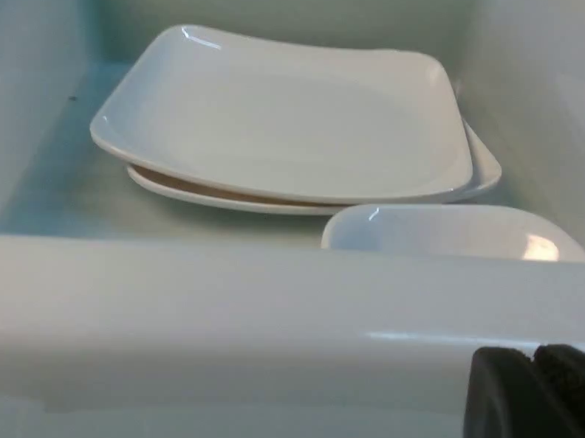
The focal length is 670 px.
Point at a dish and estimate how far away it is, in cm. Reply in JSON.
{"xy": [448, 232], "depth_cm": 32.6}
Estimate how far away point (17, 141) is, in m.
0.42
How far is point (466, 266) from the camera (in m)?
0.15
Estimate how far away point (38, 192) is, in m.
0.40
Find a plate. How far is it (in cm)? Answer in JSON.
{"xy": [286, 120], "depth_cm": 46.4}
